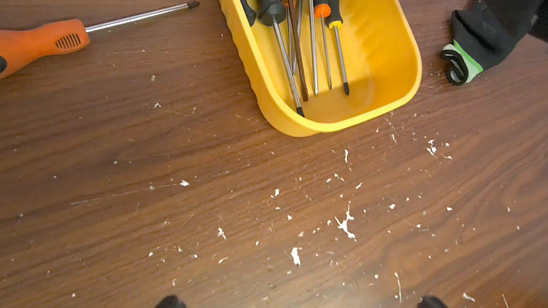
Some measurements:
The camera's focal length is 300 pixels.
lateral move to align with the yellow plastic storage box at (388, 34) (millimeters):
right 96
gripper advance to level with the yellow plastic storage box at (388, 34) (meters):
0.26
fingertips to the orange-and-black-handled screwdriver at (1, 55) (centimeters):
25
